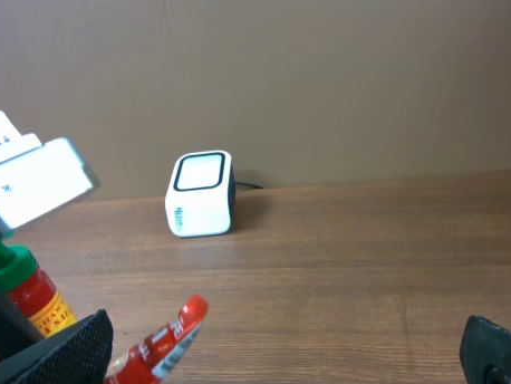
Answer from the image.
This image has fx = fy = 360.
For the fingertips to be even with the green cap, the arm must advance ten centimetres.
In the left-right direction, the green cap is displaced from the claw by sixteen centimetres left.
